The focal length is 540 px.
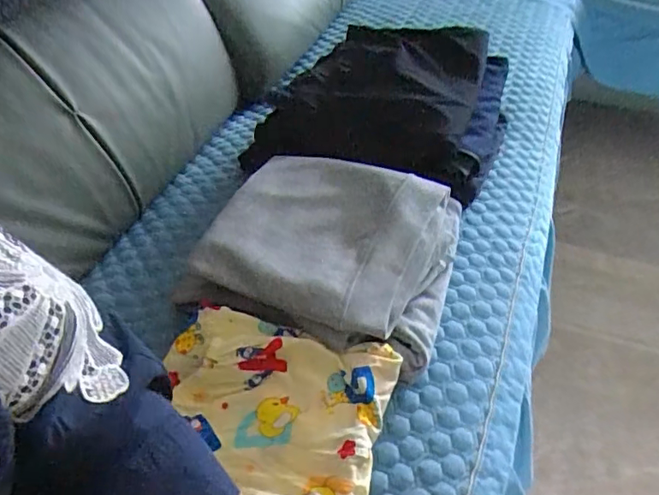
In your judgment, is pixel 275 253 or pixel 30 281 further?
pixel 275 253

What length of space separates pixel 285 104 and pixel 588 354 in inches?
32.79

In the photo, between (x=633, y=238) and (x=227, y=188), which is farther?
(x=633, y=238)

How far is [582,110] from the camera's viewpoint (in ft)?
4.83

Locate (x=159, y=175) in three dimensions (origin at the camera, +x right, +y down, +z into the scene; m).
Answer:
(-0.253, -0.106, 0.801)

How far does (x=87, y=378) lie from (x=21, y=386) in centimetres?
4.7

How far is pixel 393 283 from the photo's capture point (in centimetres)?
57.3

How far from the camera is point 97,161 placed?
0.71 m

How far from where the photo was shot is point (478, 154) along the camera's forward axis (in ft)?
2.41

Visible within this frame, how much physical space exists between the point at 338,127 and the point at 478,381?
0.47 metres

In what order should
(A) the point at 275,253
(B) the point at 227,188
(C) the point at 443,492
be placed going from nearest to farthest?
(C) the point at 443,492 → (A) the point at 275,253 → (B) the point at 227,188

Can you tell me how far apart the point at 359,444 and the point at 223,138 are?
62.4cm

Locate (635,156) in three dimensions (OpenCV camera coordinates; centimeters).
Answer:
(87.9, -26.1, 154.5)

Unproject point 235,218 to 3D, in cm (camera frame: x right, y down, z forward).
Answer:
(-11.0, -3.3, 62.9)

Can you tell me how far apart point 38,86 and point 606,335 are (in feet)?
3.85

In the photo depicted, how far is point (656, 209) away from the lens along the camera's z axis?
1.53 m

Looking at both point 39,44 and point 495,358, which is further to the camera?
point 39,44

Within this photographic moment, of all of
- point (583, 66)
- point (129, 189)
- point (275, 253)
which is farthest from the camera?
point (583, 66)

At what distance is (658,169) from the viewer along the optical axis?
61.25 inches

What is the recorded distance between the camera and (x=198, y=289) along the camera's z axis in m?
0.62

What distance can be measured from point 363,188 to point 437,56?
0.850 feet

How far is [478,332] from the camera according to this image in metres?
0.61

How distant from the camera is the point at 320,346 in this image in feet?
1.77
